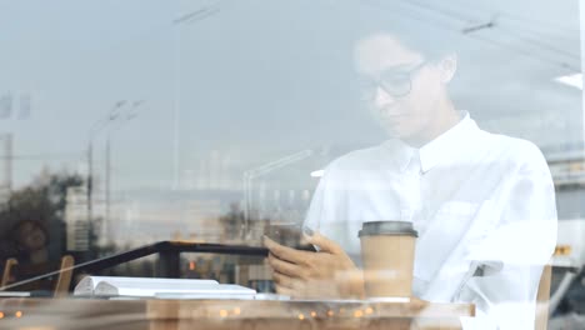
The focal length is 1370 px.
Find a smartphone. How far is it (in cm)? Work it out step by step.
Location: (289, 236)
Edges: (269, 228), (315, 249)
Size in the image = √((315 − 269)² + (249 − 228)²) = 51 px
True size ≈ 8.3 cm
Depth = focal length × true size ÷ size in the image = 1370 × 8.3 ÷ 51 = 223.0 cm
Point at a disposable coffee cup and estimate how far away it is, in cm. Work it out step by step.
Location: (388, 258)
Edges: (386, 221), (389, 296)
Size in the image = √((389 − 386)² + (296 − 221)²) = 75 px
True size ≈ 10.2 cm
Depth = focal length × true size ÷ size in the image = 1370 × 10.2 ÷ 75 = 186.3 cm
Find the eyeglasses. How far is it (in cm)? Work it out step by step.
Location: (390, 83)
Edges: (361, 93), (426, 63)
Size in the image = √((426 − 361)² + (93 − 63)²) = 72 px
True size ≈ 11.5 cm
Depth = focal length × true size ÷ size in the image = 1370 × 11.5 ÷ 72 = 218.8 cm
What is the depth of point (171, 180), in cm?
317.2
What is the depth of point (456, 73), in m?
2.249
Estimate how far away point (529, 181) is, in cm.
213.2
